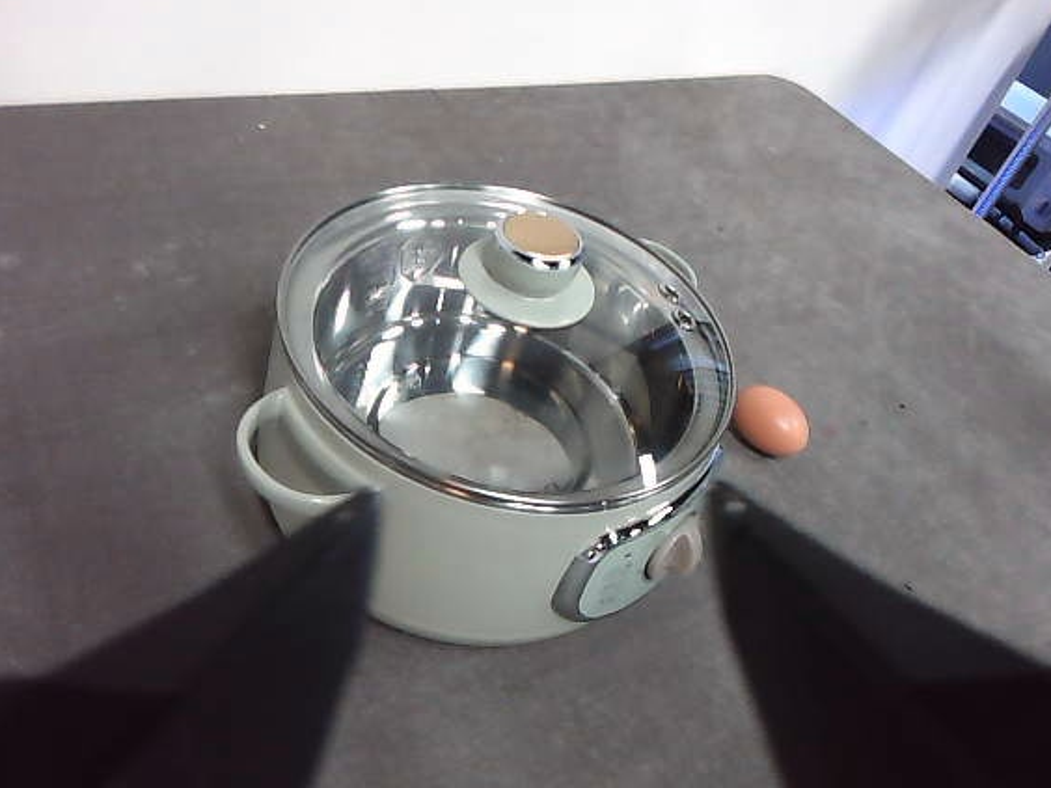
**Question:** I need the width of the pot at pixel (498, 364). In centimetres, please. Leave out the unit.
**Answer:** 21.6

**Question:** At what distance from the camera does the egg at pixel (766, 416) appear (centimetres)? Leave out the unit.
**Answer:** 59.5

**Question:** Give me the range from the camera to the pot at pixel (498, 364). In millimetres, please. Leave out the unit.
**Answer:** 538

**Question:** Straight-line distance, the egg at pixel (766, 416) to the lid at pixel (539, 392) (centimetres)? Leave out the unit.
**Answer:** 17.0

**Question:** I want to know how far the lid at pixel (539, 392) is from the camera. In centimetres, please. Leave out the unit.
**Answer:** 53.9

